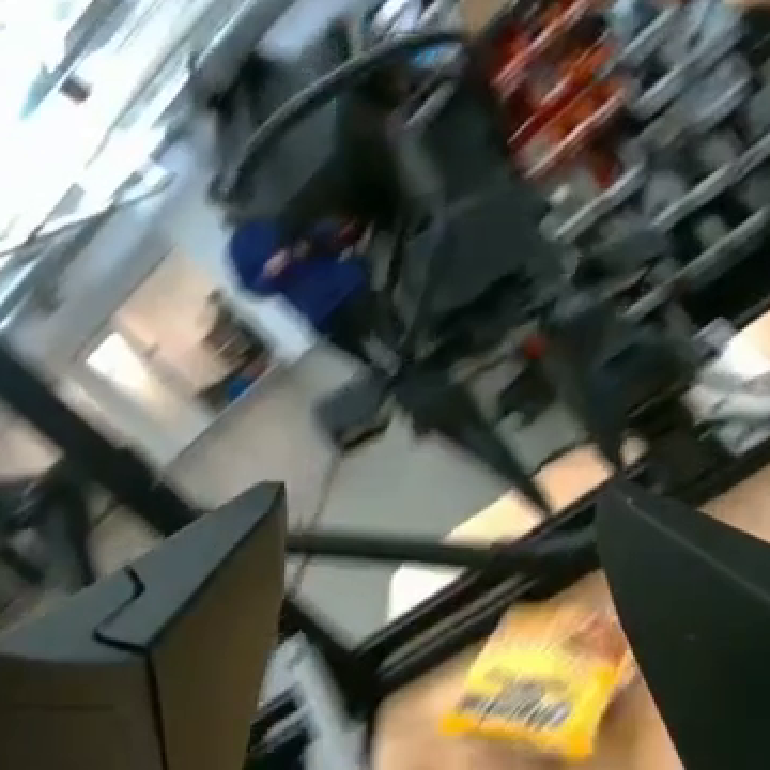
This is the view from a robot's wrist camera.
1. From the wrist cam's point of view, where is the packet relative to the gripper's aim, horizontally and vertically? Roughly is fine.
Adjust 4 inches right and 11 inches down.
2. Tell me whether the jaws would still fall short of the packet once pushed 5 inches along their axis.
yes
